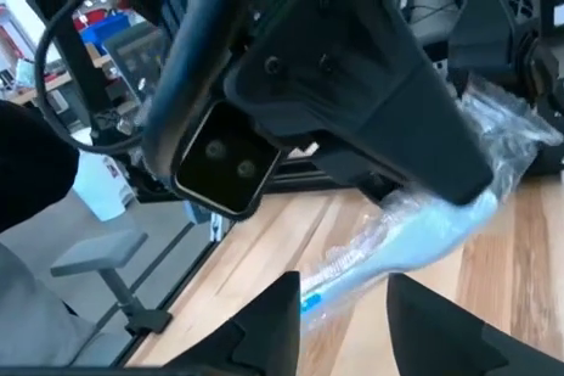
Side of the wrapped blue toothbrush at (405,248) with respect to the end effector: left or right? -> right
